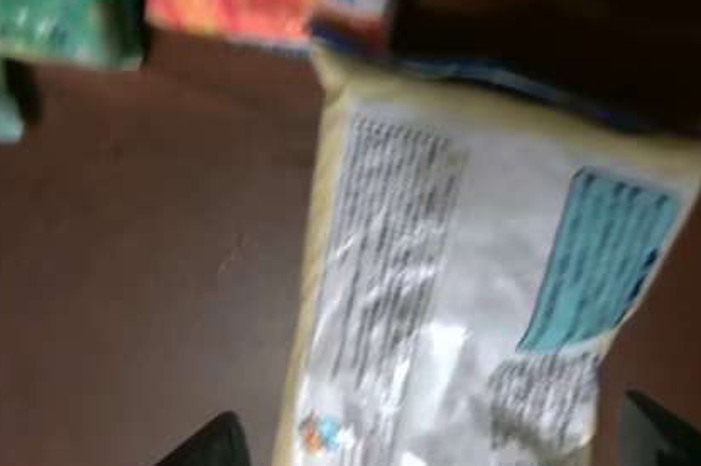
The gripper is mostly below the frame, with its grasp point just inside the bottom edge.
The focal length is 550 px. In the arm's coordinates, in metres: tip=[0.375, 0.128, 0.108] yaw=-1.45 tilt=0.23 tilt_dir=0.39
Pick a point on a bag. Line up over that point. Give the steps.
Bag: pixel (470, 287)
Going straight down, the gripper lands at: (431, 314)
Error right in the image ≈ 0.011 m
Error up in the image ≈ 0.010 m
Image right, in the arm's axes = (cos(yaw), sin(yaw)) = (cos(-1.45), sin(-1.45)) = (0.121, -0.993)
Image up, in the arm's axes = (-sin(yaw), cos(yaw)) = (0.993, 0.121)
Move = error right * image right + error up * image up = 0.011 * (0.121, -0.993) + 0.010 * (0.993, 0.121) = (0.011, -0.010) m
New position = tip + move = (0.375, 0.128) + (0.011, -0.010) = (0.386, 0.118) m
Length of the move = sqrt(0.011^2 + (-0.010)^2) = 0.015 m
Lined up already (within 0.02 m)? 0.015 < 0.02, so yes
